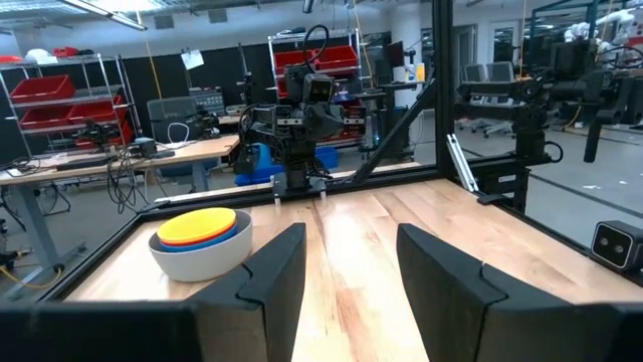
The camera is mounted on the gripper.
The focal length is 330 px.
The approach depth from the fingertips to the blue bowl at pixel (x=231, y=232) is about 0.353 meters.
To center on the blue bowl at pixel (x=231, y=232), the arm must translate left.
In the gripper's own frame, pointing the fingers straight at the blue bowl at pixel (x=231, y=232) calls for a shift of 0.156 meters left and 0.189 meters down.
